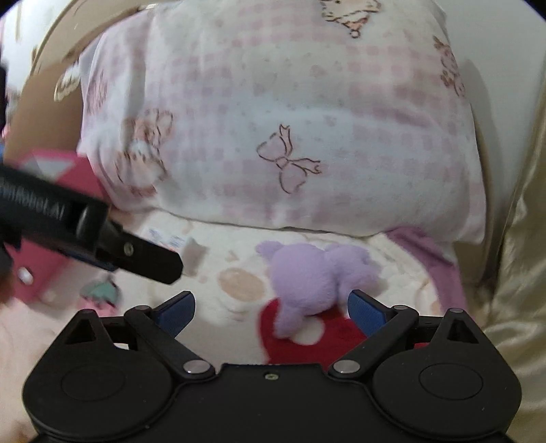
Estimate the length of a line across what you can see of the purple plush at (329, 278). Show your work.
Real span ≈ 10.3 cm
Edges: (273, 290), (379, 268)
Span in the image = sqrt((379 - 273)^2 + (290 - 268)^2) = 108 px
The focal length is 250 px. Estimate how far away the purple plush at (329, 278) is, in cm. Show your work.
Depth = focal length * real span / span in the image = 250 * 10.3 / 108 = 23.8 cm
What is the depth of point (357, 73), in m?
0.231
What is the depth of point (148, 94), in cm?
30.7
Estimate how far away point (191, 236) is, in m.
0.277
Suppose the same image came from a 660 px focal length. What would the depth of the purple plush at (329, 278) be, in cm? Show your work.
Depth = focal length * real span / span in the image = 660 * 10.3 / 108 = 62.9 cm
